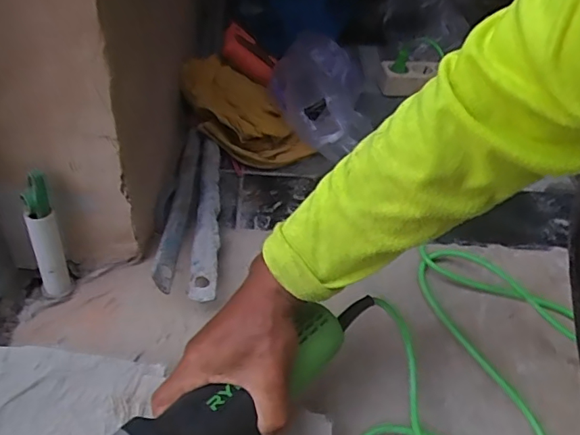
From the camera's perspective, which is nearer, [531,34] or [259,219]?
[531,34]

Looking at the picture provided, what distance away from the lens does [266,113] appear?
2.376 feet

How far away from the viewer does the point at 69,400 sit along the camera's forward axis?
1.419ft

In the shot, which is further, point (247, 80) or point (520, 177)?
point (247, 80)

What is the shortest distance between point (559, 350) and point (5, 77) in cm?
61.4

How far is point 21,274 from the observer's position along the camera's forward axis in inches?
21.20

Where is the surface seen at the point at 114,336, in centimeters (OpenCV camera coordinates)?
(-18.4, 12.5, 53.5)

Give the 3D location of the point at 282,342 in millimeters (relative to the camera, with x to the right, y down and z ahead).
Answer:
(-6, 92, 373)

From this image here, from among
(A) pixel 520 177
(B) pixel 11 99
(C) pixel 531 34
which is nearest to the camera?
(C) pixel 531 34

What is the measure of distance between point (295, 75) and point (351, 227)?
40.8 cm

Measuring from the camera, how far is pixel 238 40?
78.0 centimetres

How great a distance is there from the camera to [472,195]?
1.119 feet

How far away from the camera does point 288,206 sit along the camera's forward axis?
665mm

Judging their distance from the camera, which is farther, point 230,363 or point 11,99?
point 11,99

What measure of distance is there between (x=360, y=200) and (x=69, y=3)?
0.852ft

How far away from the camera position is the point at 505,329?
1.904ft

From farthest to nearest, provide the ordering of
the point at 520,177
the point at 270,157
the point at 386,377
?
1. the point at 270,157
2. the point at 386,377
3. the point at 520,177

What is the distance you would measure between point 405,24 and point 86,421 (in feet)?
2.964

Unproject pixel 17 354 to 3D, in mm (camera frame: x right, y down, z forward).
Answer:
(-247, 124, 461)

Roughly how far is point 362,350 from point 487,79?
33.1 centimetres

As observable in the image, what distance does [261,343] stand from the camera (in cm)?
36.8

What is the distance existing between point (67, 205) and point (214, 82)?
1.052 feet

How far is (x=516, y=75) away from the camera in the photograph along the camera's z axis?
0.278 meters
